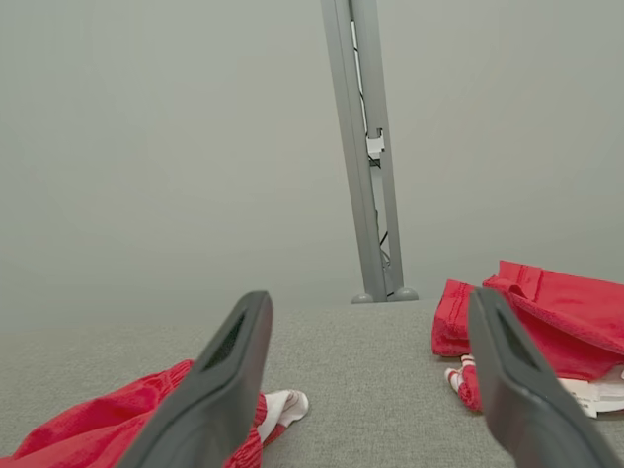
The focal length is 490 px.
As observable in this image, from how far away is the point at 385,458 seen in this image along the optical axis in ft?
0.92

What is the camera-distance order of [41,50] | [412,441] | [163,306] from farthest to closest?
1. [163,306]
2. [41,50]
3. [412,441]

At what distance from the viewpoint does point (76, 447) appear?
0.774 ft

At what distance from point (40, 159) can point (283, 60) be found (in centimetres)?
40.7

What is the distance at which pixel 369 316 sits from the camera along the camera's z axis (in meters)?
0.46

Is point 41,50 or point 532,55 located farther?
point 41,50

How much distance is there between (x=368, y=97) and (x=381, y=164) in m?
0.10

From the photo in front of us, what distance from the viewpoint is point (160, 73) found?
69.9cm

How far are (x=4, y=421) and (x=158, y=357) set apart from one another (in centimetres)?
12.1

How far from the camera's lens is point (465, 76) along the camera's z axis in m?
0.63

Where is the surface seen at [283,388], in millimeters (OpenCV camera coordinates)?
(-20, 113, 362)

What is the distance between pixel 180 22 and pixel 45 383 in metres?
0.48

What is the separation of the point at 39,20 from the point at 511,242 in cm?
74.6

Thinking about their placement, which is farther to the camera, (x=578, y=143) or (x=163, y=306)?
(x=163, y=306)

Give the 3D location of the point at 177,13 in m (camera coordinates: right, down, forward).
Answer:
(-0.183, -0.301, 0.667)

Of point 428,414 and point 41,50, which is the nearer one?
point 428,414

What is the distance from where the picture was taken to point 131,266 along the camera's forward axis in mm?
817

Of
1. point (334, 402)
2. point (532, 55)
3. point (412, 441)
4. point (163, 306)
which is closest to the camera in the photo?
point (412, 441)

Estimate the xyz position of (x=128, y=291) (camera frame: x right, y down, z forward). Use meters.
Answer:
(-0.301, 0.095, 0.836)

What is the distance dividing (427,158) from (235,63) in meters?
0.30

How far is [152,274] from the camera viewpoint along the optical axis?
816 mm

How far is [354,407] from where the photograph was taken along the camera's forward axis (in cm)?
32.6

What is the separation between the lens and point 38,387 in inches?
17.83
